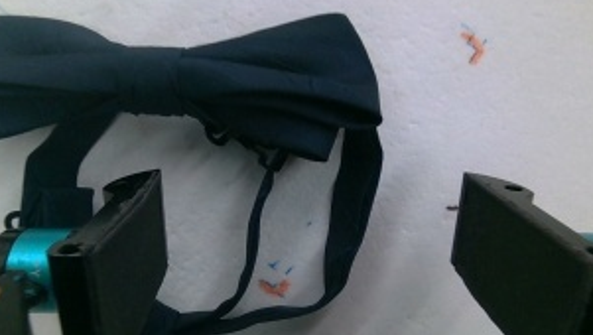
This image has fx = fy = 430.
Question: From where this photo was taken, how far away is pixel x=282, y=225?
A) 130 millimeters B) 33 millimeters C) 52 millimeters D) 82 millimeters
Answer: A

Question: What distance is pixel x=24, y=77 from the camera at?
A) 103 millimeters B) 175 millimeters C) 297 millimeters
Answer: A

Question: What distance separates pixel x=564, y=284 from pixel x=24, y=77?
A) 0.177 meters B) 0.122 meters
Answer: B

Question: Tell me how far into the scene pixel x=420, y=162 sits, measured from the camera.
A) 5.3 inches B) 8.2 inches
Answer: A

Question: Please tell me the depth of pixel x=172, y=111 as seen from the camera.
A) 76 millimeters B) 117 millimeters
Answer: B

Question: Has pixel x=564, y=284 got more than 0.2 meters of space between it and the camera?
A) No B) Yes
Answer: A

